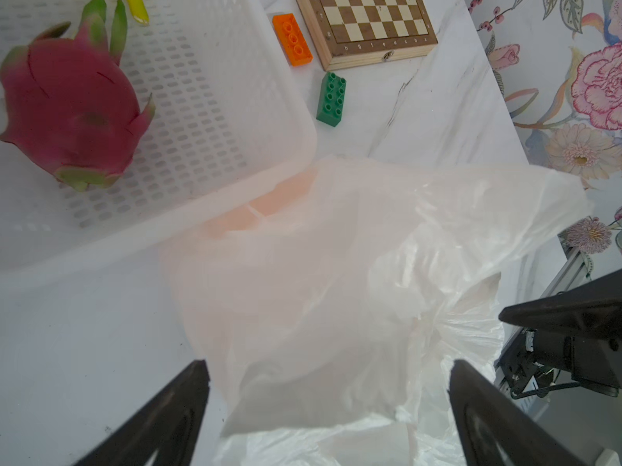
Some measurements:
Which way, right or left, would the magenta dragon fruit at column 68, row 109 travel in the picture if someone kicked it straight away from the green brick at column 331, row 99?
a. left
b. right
a. left
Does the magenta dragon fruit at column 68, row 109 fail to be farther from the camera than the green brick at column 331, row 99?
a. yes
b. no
a. yes
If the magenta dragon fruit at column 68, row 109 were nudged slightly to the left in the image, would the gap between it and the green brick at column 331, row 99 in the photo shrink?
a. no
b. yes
a. no
